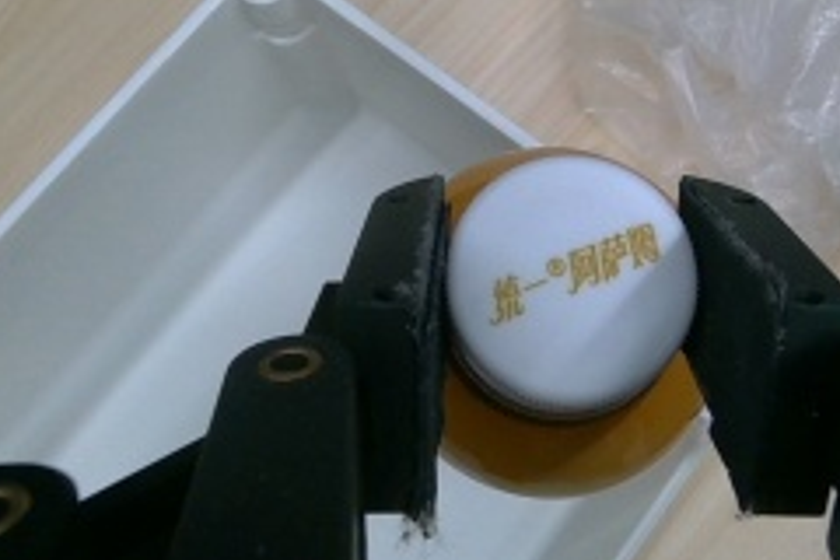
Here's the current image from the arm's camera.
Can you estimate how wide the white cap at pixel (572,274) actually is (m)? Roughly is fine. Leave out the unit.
0.03
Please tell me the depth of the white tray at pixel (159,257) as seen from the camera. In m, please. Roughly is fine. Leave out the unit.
0.29
